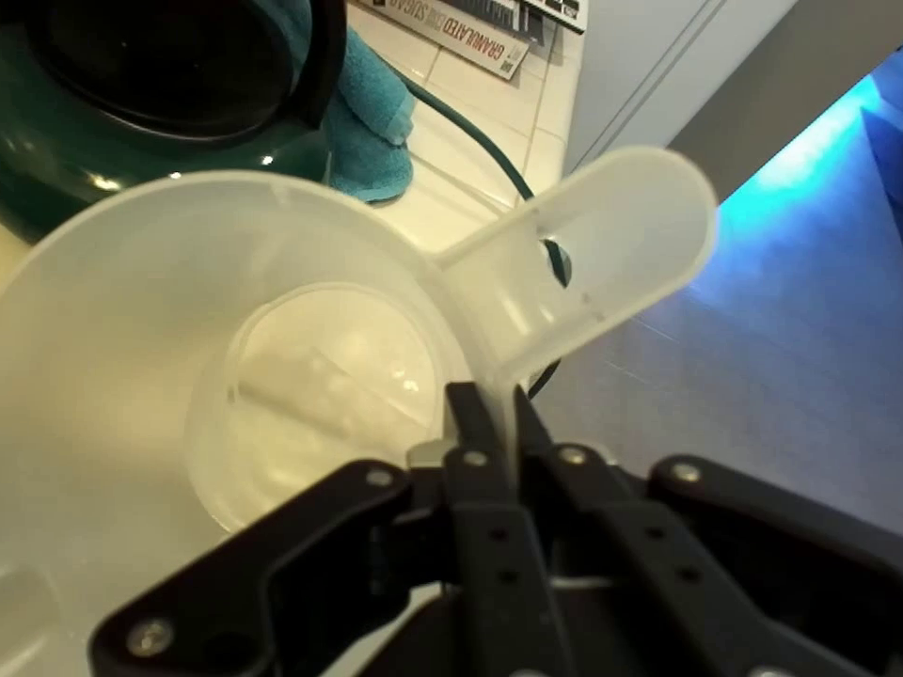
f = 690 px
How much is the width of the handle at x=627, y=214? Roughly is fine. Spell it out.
Three centimetres
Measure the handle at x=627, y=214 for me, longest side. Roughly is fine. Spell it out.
Six centimetres
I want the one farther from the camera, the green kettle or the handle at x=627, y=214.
The green kettle
